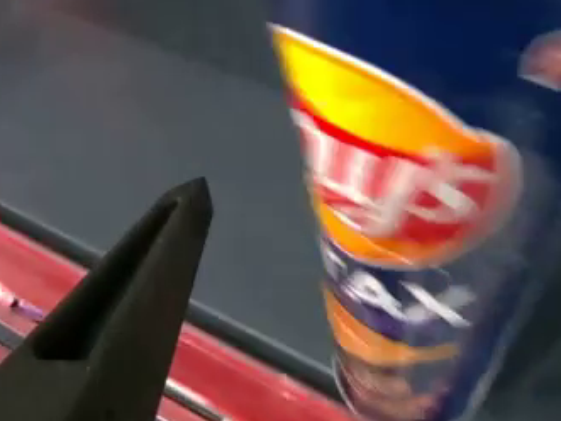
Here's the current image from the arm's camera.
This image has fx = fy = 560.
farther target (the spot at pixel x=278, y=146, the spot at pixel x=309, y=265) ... The spot at pixel x=278, y=146.
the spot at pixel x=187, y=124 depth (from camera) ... 13 inches.
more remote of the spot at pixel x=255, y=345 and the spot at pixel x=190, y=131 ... The spot at pixel x=190, y=131.
